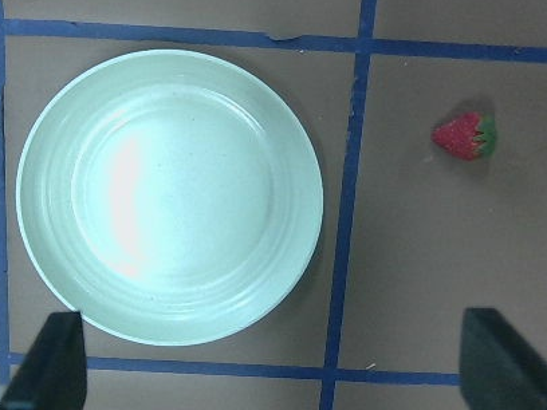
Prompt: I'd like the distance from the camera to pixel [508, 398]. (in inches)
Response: 4.9

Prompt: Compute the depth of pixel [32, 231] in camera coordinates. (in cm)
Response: 40.5

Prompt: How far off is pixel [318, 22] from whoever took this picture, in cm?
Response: 40.3

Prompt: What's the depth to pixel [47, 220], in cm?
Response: 40.9

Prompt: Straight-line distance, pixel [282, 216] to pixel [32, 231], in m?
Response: 0.166

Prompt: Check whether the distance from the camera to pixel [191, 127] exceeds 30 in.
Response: No

